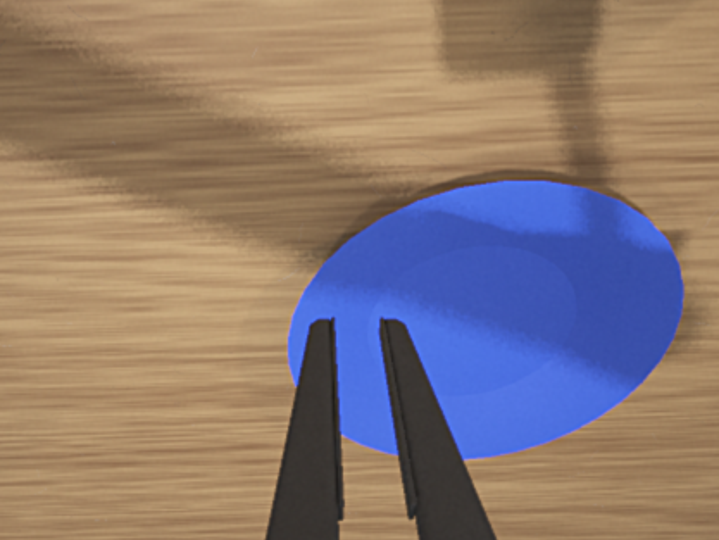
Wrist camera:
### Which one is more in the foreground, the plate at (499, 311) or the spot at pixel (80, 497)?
the plate at (499, 311)

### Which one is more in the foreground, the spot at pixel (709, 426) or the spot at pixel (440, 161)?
the spot at pixel (440, 161)

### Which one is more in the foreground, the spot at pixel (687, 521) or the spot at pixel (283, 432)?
the spot at pixel (283, 432)

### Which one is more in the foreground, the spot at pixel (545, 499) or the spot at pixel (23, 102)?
the spot at pixel (23, 102)

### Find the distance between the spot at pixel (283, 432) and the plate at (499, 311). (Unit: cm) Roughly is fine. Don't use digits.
fifteen centimetres

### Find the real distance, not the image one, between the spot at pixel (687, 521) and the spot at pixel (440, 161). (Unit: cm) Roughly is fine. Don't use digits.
thirty-eight centimetres

